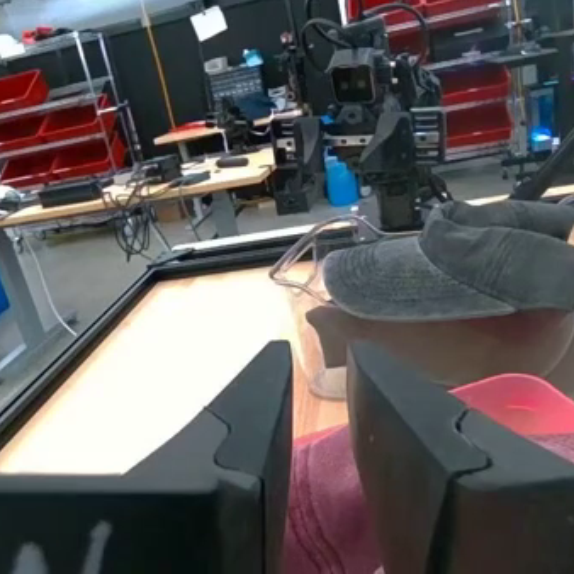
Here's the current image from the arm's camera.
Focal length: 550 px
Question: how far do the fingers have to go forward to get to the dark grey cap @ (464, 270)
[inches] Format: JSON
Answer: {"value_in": 9.9}

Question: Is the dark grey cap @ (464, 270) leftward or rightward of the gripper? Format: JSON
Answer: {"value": "right"}

